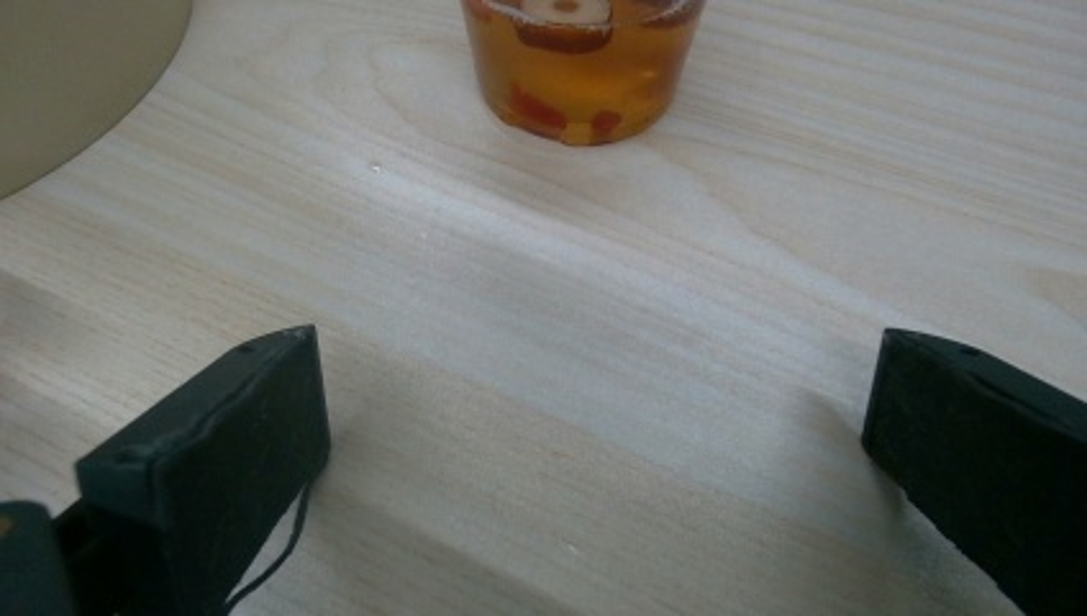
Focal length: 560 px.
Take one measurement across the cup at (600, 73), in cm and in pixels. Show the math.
Physical span: about 4.5 cm
Endpoints: (478, 73), (680, 73)
Span in pixels = 680 - 478 = 202 px
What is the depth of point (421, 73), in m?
0.140
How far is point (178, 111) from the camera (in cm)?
13.4
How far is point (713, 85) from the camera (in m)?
0.137
